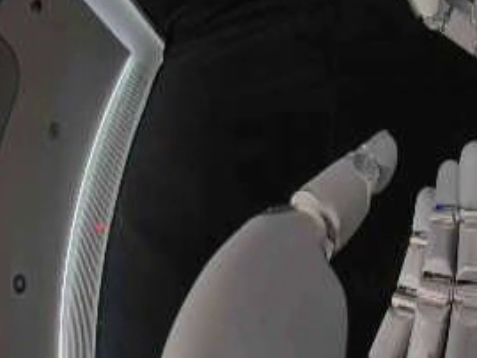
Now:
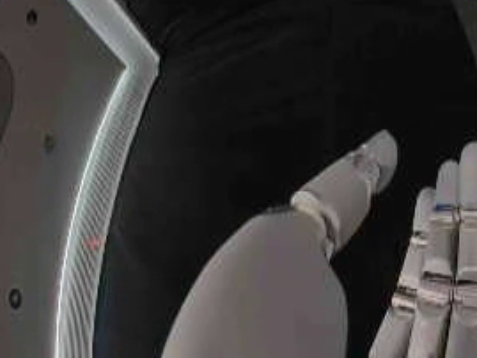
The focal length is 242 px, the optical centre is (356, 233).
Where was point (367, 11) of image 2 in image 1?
[373, 3]
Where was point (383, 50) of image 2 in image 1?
[388, 42]
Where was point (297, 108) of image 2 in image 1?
[301, 97]
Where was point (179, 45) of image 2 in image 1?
[185, 31]
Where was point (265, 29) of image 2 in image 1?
[270, 17]
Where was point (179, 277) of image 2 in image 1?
[183, 261]
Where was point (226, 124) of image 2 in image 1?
[230, 111]
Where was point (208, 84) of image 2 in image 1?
[213, 71]
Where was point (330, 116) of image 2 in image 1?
[334, 105]
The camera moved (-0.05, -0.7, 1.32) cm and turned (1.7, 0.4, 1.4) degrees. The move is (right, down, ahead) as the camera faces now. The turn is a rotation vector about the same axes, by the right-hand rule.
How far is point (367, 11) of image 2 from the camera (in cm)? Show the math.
In image 1: (373, 3)
Lens distortion: too large to triangulate
Depth by eye: about 91.3 cm
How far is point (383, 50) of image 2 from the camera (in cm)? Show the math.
In image 1: (388, 42)
Lens distortion: too large to triangulate
Depth by eye: about 82.3 cm
